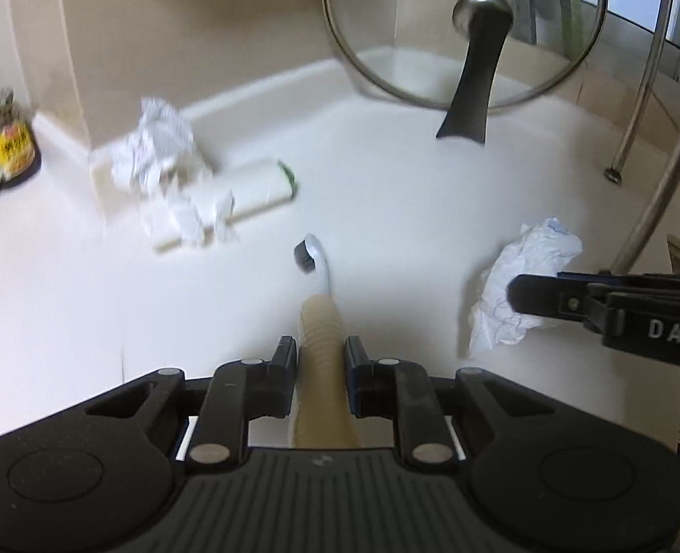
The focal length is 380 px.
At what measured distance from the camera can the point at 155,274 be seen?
0.23 metres

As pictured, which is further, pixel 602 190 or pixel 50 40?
pixel 602 190

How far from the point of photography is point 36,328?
0.622 feet

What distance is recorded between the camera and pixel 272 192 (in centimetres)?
26.8

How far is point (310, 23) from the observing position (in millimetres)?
343

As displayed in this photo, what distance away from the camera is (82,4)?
15.6 centimetres

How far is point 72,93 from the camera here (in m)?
0.20

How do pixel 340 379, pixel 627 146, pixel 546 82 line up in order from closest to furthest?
pixel 340 379
pixel 627 146
pixel 546 82

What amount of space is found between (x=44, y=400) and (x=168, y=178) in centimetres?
16.6

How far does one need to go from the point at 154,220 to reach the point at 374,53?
1.306 feet

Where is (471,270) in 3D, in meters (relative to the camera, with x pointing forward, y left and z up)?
(0.257, -0.092, 0.003)

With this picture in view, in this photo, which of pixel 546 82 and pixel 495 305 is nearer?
pixel 495 305

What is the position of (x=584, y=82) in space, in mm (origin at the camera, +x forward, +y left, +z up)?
(385, -333, 251)

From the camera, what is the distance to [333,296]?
233 mm

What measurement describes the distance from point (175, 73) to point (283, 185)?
132mm

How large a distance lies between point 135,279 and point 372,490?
22.5 centimetres

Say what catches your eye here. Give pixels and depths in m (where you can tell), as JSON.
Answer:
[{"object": "glass pot lid", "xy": [464, 16]}, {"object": "toothbrush", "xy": [319, 317], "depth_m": 0.164}]

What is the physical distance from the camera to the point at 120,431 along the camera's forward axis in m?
0.06
